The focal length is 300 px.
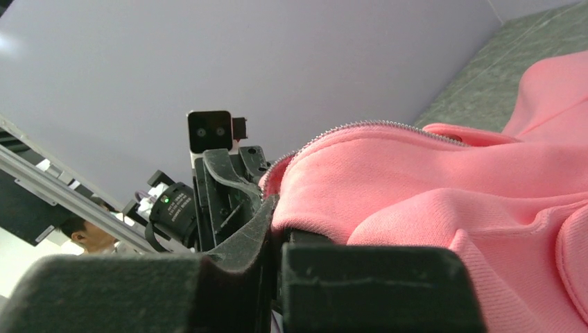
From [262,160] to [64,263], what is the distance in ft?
0.760

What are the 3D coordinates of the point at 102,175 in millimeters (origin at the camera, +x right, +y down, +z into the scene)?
(-498, 25, 756)

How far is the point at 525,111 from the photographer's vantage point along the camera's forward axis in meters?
0.401

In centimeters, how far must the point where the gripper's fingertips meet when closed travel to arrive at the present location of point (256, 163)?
11.3

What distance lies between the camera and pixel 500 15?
74.0 cm

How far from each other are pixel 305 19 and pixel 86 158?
63.6 centimetres

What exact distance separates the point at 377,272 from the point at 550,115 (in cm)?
42.1

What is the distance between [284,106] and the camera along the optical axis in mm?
747

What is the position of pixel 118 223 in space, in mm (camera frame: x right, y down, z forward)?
(-459, 149, 760)

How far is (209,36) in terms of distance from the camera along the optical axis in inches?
27.39

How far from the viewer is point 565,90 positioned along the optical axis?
1.132ft

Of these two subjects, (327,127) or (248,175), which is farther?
(327,127)

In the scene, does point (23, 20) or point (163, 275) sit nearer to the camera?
point (163, 275)

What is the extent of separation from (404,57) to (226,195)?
2.184 feet

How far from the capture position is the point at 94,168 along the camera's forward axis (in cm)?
75.1

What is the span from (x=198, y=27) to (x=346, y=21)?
34.6cm

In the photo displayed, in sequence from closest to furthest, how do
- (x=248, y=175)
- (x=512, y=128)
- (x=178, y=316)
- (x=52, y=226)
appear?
(x=178, y=316)
(x=248, y=175)
(x=512, y=128)
(x=52, y=226)

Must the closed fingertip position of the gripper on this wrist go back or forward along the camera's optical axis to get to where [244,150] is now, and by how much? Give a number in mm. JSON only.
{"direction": "forward", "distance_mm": 125}

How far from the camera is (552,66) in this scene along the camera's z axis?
1.285 feet

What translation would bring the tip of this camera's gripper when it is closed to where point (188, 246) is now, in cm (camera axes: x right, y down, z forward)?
(-11.0, 6.6, 16.4)

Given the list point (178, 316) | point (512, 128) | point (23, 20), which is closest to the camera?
point (178, 316)

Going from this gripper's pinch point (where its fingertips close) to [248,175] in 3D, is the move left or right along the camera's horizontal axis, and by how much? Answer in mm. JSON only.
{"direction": "left", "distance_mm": 34}

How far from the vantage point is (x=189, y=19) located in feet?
2.241

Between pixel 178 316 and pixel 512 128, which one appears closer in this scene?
pixel 178 316

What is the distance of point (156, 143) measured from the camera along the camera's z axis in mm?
746

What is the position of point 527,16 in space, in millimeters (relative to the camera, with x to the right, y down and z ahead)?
(517, -338, 675)

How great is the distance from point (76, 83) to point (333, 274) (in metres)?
0.873
